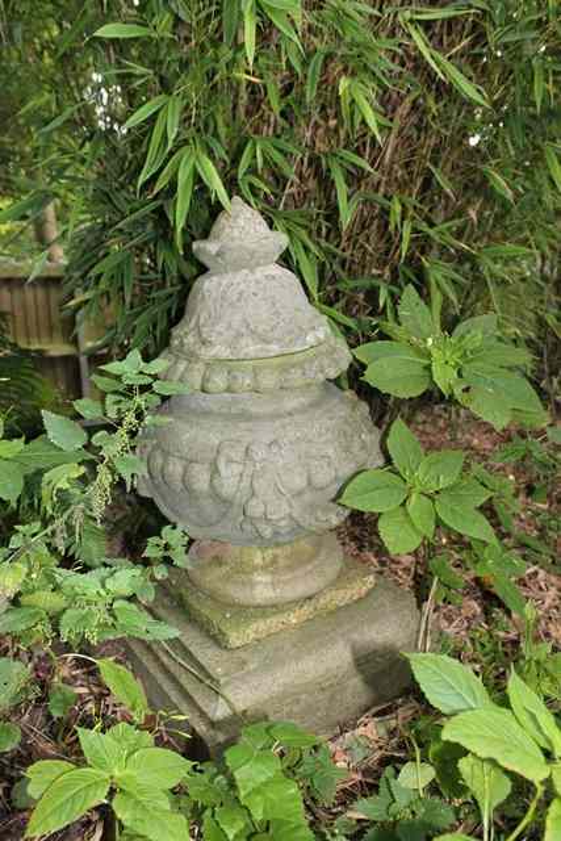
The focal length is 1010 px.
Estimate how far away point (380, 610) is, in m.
1.90
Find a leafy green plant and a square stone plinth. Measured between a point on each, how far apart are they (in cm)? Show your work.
Leafy green plant: at (452, 364), depth ~ 169.0 cm
Square stone plinth: at (283, 666), depth ~ 175.9 cm
Gap across the image ~ 59.6 cm
Depth gap = 175.9 - 169.0 = 6.9 cm
Total distance = sqrt(gap across the image**2 + depth gap**2) = sqrt(59.6**2 + 6.9**2) = 60.0 cm
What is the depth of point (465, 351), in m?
1.70
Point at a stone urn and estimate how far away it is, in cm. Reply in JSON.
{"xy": [266, 510], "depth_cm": 167.9}
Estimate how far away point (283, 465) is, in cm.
167.7
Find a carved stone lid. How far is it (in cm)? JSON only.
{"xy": [250, 316], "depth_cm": 166.5}
